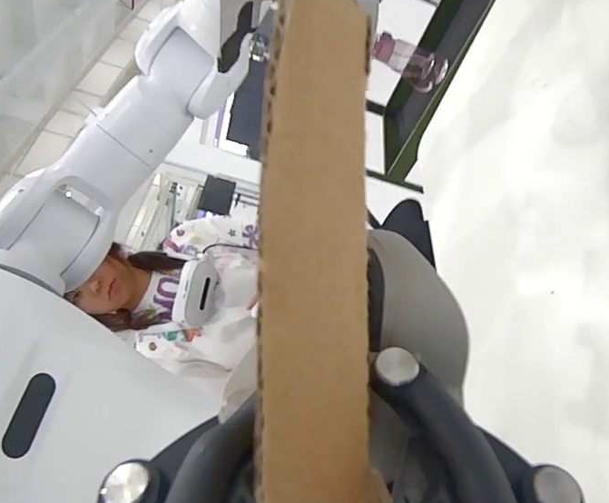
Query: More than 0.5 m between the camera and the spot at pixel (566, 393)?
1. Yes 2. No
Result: 2. No
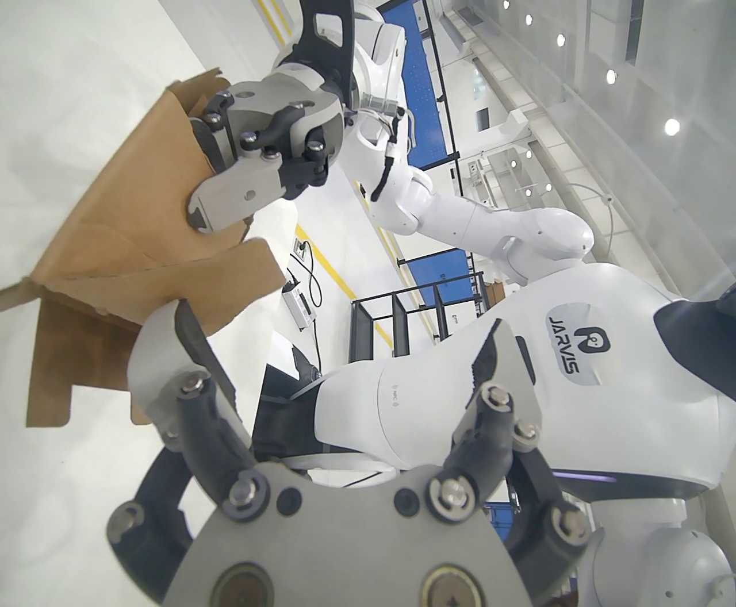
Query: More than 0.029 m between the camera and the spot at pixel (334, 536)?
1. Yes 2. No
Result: 1. Yes
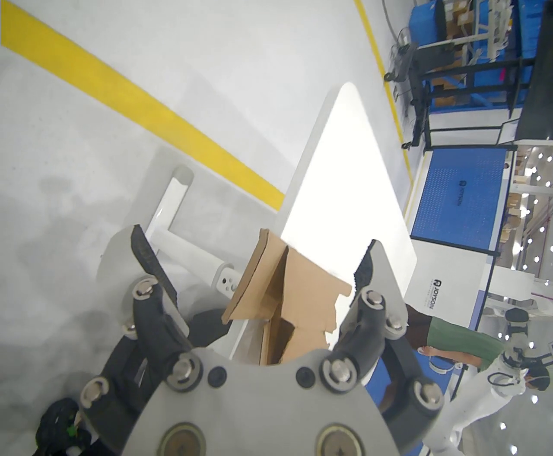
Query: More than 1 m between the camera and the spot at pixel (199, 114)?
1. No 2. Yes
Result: 1. No
